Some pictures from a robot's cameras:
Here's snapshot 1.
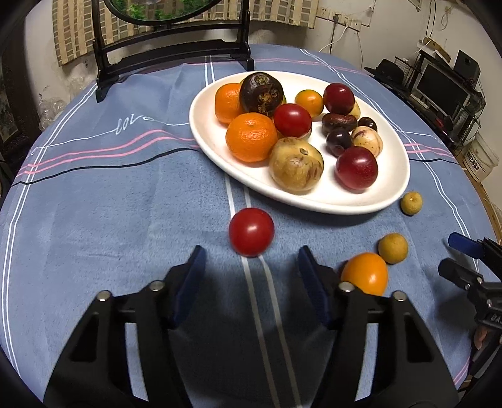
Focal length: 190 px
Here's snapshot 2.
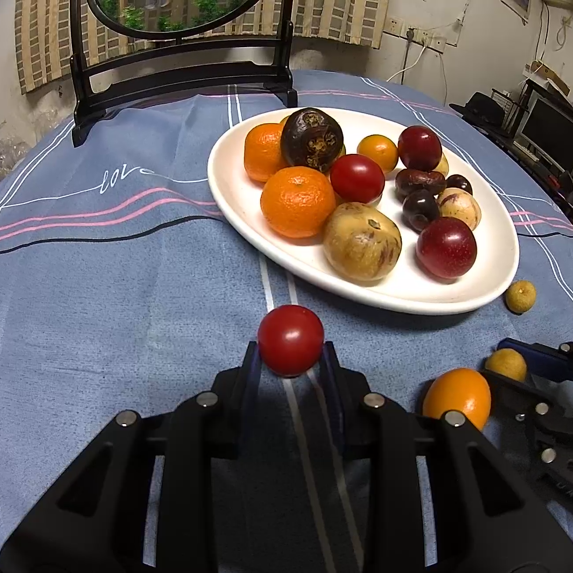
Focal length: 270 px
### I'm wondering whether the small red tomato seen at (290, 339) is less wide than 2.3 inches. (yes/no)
yes

